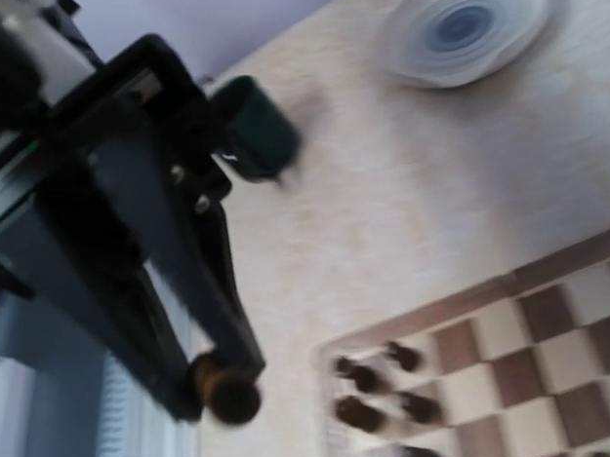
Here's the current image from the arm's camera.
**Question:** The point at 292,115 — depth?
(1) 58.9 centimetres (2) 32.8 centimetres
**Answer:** 1

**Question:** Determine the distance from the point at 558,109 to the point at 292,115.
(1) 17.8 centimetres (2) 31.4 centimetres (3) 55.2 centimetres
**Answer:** 2

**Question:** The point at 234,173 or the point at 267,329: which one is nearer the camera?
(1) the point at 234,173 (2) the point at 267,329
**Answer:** 2

